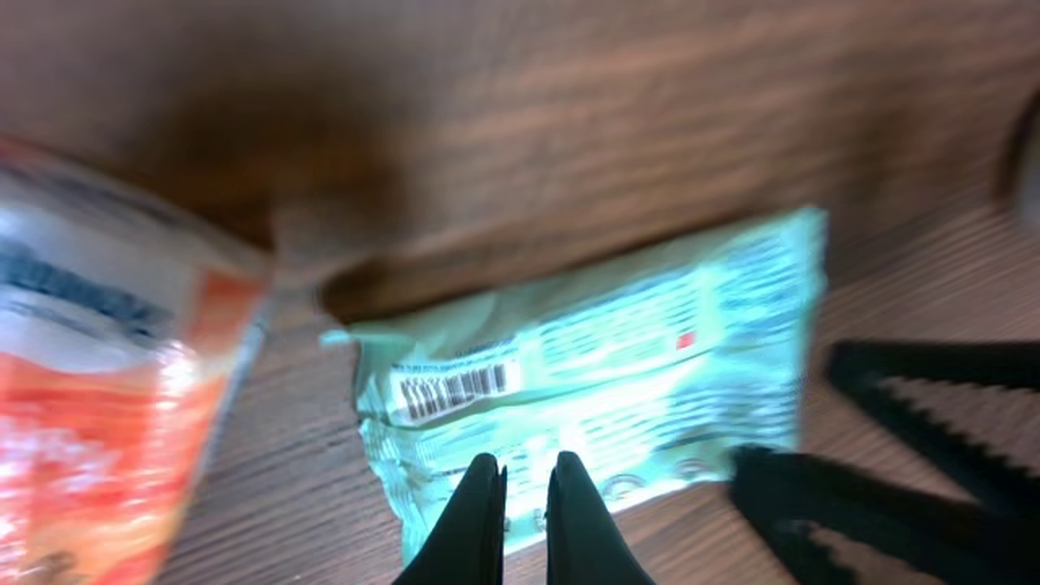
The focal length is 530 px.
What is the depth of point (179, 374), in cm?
8.9
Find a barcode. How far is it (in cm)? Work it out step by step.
Position in the image: (442, 392)
Edge pixels: (405, 399), (506, 384)
Size in the image = √((506 − 405)² + (399 − 384)²) = 102 px
True size ≈ 2.3 cm
Depth = focal length × true size ÷ size in the image = 530 × 2.3 ÷ 102 = 12.0 cm
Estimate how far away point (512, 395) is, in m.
0.123
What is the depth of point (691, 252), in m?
0.128
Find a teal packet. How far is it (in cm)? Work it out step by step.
Position in the image: (626, 359)
Edge pixels: (367, 454), (806, 338)
Size in the image = √((806 − 367)² + (454 − 338)²) = 454 px
True size ≈ 11.7 cm
Depth = focal length × true size ÷ size in the image = 530 × 11.7 ÷ 454 = 13.7 cm
